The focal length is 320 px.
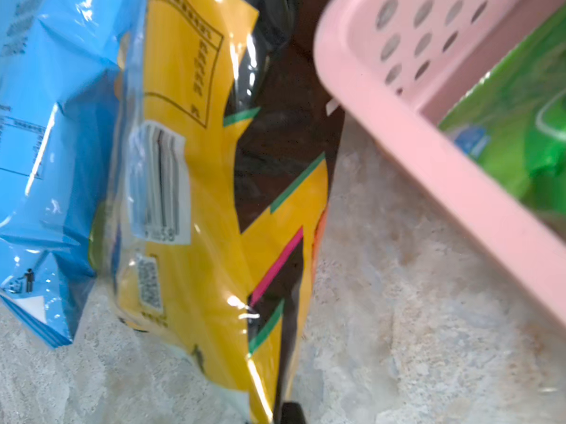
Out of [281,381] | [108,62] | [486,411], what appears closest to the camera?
[281,381]

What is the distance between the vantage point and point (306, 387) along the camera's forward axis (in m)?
0.157

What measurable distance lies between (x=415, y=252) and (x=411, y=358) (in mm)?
46

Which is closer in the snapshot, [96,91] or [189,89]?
[189,89]

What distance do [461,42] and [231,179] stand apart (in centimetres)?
12.4

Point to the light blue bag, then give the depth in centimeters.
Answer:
(33,122), 16.0 centimeters

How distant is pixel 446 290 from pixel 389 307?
26 mm

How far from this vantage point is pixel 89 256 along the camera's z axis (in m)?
0.191

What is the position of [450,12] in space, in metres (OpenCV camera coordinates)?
(0.062, -0.068, 0.125)

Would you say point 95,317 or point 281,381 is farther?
point 95,317

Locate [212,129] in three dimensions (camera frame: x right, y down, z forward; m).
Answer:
(-0.021, -0.022, 0.094)

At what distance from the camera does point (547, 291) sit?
0.220 ft

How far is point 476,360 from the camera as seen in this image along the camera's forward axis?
13.6cm

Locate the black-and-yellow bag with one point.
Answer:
(220, 196)

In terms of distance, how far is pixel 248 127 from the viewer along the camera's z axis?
0.096m

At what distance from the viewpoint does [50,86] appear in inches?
6.43

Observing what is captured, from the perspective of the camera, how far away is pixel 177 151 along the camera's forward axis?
9.4 centimetres

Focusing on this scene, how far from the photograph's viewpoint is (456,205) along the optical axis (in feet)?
0.247

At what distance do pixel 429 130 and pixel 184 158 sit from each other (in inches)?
2.60
